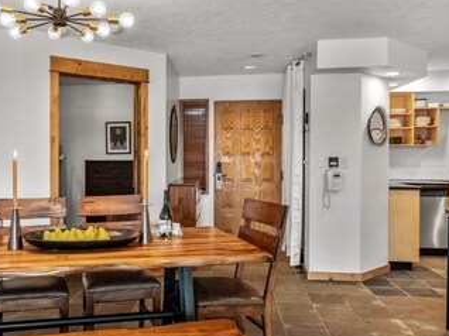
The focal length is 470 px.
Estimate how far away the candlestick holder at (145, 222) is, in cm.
247.7
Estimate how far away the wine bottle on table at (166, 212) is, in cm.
266.8
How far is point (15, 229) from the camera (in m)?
2.344
